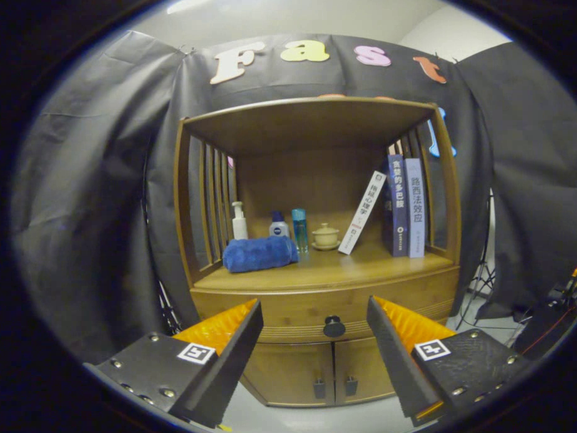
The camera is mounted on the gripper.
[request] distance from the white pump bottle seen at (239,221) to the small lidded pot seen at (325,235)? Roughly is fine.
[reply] 259 millimetres
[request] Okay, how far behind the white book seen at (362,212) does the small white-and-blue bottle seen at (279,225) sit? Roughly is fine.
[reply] 131 millimetres
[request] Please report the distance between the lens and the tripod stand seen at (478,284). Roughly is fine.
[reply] 768 millimetres
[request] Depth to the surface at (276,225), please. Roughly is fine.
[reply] 624 millimetres
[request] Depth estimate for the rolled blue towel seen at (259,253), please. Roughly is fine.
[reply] 444 millimetres
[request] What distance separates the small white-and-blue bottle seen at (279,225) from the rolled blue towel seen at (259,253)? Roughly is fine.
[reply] 190 millimetres
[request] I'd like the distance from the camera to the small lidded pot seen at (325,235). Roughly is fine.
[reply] 570 millimetres
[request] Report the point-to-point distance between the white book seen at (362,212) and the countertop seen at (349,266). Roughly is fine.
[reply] 162 millimetres
